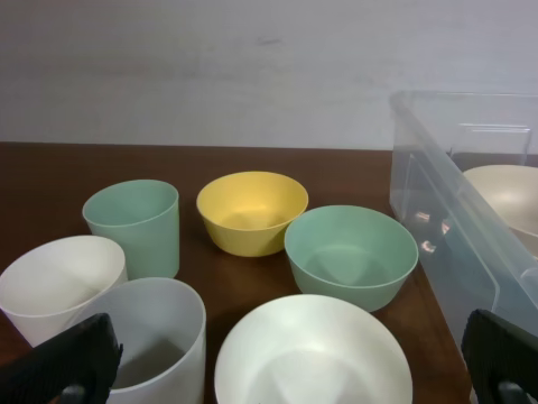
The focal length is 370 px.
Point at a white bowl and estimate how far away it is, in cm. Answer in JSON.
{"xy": [309, 352], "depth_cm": 27.4}
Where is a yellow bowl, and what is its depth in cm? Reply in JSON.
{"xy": [252, 201], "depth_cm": 44.7}
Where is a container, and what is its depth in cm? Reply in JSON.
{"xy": [487, 275], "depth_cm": 23.3}
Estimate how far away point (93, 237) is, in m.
0.285
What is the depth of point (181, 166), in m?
0.564
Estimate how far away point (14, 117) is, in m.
0.610
